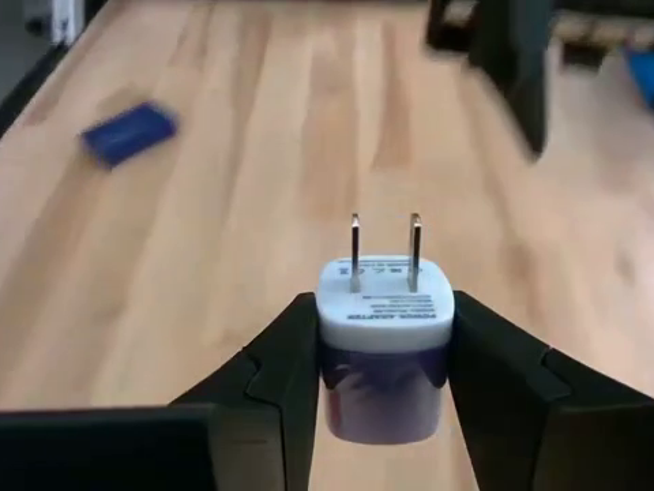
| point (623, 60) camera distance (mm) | 433 |
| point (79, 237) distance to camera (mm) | 292 |
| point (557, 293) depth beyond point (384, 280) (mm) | 166 |
